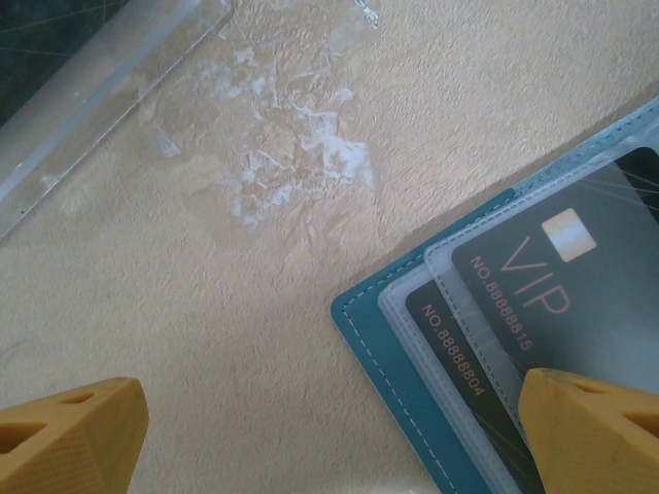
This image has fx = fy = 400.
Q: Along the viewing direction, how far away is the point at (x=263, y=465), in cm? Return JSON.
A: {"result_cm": 10.9}
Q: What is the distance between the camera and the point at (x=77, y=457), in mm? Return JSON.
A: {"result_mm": 71}
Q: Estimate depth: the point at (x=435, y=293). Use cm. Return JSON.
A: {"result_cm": 9.8}
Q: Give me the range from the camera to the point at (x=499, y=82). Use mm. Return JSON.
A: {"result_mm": 110}
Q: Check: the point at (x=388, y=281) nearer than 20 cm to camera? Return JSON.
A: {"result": true}
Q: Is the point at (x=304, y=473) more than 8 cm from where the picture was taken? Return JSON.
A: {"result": true}
